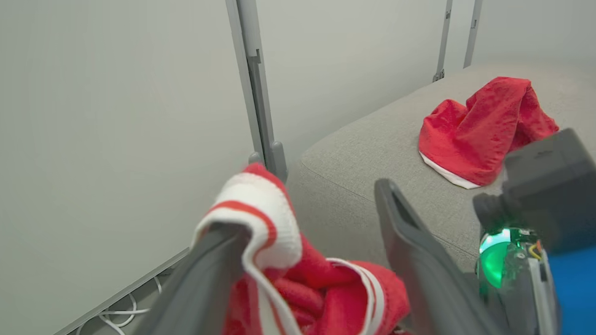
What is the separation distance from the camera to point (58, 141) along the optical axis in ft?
1.752

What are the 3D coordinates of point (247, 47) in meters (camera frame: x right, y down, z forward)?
(-0.118, -0.289, 0.725)

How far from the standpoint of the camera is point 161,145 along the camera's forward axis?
0.661 meters

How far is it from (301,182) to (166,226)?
1.205 ft

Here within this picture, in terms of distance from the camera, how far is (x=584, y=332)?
0.072 meters

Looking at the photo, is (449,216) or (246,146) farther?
(246,146)

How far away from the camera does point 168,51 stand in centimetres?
60.8

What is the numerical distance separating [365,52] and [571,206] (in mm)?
1042

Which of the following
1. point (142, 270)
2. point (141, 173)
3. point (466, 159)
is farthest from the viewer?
point (142, 270)

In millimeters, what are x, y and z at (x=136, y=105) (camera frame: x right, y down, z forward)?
(-309, -120, 603)

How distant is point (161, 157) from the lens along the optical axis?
66.9 centimetres

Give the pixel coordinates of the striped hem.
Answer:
[260,212]

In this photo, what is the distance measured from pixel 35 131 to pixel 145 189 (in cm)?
21.5

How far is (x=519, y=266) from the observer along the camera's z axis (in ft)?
0.475

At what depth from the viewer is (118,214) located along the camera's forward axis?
0.645 metres

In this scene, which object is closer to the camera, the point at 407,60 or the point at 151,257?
the point at 151,257

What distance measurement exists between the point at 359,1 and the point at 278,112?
1.467 feet

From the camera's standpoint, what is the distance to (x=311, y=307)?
110 mm
